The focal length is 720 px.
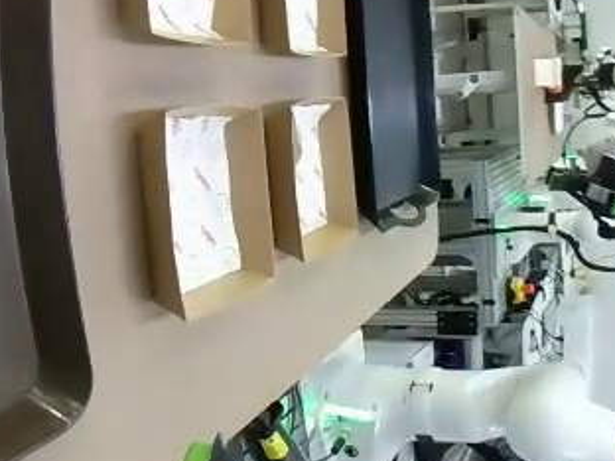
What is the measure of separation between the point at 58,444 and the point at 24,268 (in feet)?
0.354

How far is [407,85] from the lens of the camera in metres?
0.997

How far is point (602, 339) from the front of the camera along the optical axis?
8.606ft

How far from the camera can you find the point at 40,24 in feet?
1.190

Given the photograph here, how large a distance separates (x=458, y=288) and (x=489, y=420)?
5.378 ft

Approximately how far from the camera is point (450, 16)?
4077 millimetres

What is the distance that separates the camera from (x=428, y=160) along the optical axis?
1056mm

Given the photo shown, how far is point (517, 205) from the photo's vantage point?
8.552 ft

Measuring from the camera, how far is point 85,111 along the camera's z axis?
43.3 cm

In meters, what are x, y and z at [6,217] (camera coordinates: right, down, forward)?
(-0.168, -0.006, 0.374)

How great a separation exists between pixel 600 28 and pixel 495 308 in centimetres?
256.4

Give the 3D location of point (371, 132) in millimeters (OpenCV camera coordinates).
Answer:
(73, -113, 815)

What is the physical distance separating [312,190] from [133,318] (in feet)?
0.985

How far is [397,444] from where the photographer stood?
1.046 m

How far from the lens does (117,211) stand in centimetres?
46.3

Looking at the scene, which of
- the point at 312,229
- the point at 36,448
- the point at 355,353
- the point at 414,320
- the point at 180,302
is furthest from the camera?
the point at 414,320

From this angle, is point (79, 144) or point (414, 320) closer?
point (79, 144)

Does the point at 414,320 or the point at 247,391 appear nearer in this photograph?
the point at 247,391

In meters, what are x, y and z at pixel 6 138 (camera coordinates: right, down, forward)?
(-0.168, -0.049, 0.372)

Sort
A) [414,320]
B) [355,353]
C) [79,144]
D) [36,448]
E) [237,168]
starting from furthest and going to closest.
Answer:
[414,320], [355,353], [237,168], [79,144], [36,448]

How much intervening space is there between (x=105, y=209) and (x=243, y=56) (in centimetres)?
21.9

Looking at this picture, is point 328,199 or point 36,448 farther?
point 328,199

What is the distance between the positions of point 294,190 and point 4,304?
0.309 metres
